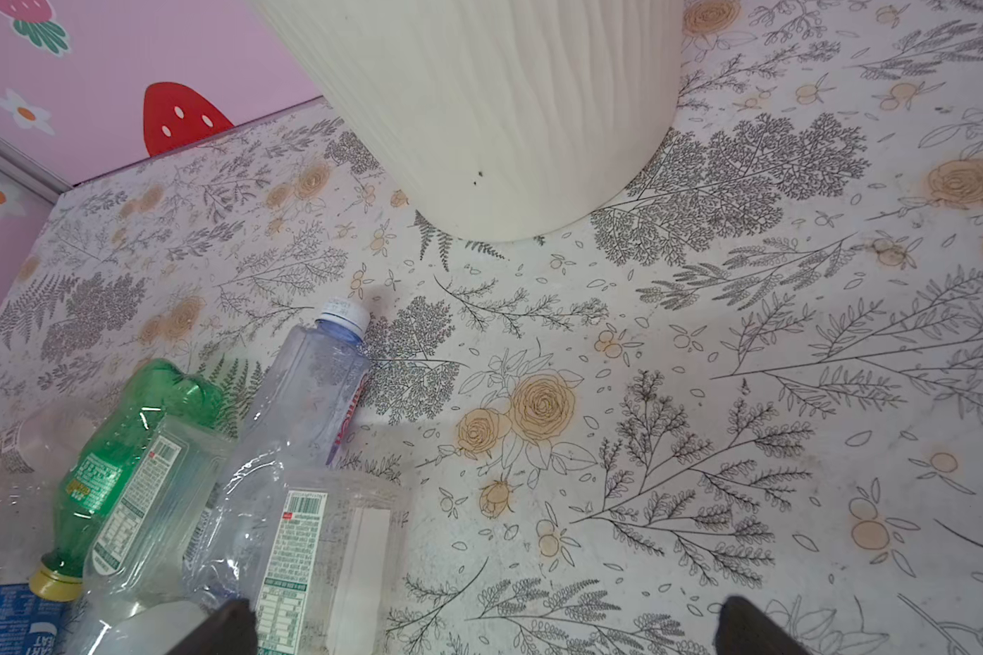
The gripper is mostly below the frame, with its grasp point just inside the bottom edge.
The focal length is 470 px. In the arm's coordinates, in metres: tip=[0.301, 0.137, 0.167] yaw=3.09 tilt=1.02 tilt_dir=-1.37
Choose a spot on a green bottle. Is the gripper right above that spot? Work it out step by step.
Green bottle: pixel (162, 393)
Going straight down, the gripper lands at: (604, 634)
Error right in the image ≈ -0.283 m
Error up in the image ≈ 0.142 m
Image right, in the arm's axes = (cos(yaw), sin(yaw)) = (cos(3.09), sin(3.09)) = (-0.999, 0.052)
Image up, in the arm's axes = (-sin(yaw), cos(yaw)) = (-0.052, -0.999)
Move = error right × image right + error up × image up = -0.283 × (-0.999, 0.052) + 0.142 × (-0.052, -0.999) = (0.275, -0.157) m
New position = tip + move = (0.301, 0.137) + (0.275, -0.157) = (0.576, -0.020) m
Length of the move = √(0.275² + (-0.157)²) = 0.317 m
Lined up (within 0.02 m)? 0.317 ≥ 0.02, so no
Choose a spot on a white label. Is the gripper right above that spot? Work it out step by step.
White label: pixel (280, 607)
Going straight down, the gripper lands at: (604, 634)
Error right in the image ≈ -0.141 m
Error up in the image ≈ 0.011 m
Image right, in the arm's axes = (cos(yaw), sin(yaw)) = (cos(3.09), sin(3.09)) = (-0.999, 0.052)
Image up, in the arm's axes = (-sin(yaw), cos(yaw)) = (-0.052, -0.999)
Move = error right × image right + error up × image up = -0.141 × (-0.999, 0.052) + 0.011 × (-0.052, -0.999) = (0.140, -0.018) m
New position = tip + move = (0.301, 0.137) + (0.140, -0.018) = (0.441, 0.119) m
Length of the move = √(0.140² + (-0.018)²) = 0.141 m
Lined up (within 0.02 m)? 0.141 ≥ 0.02, so no
